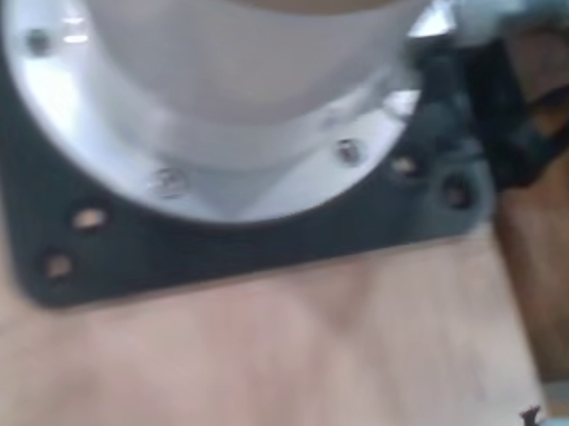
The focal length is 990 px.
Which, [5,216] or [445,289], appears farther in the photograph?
[445,289]

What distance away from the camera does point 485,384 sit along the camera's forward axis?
0.993 ft

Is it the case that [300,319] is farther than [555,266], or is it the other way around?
[555,266]

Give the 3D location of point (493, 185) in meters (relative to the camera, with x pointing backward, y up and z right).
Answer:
(-0.319, 0.009, 0.066)

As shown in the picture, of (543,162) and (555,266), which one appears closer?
(543,162)

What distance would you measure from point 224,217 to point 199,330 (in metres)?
0.039

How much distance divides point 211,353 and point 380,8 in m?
0.154

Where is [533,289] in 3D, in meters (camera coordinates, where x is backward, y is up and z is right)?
(-1.182, -0.089, 0.292)

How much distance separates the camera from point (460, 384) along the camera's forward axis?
0.301 metres

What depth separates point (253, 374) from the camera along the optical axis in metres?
0.290

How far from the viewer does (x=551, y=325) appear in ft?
3.862

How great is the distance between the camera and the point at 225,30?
16.7 cm

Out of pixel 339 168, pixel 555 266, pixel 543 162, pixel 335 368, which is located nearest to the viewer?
pixel 339 168

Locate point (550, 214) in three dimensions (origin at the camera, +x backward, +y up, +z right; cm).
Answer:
(-120.6, -0.1, 31.8)

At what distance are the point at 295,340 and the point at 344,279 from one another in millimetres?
24

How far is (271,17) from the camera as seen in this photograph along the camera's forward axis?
15.9cm

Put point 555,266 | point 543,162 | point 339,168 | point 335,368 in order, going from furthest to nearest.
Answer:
point 555,266
point 543,162
point 335,368
point 339,168

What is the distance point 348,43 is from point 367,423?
0.507ft

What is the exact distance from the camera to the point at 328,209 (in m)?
0.279

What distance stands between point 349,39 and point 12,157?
0.146m

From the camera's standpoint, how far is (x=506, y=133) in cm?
31.5

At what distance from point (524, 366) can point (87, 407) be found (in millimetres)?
130

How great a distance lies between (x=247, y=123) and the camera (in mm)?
206
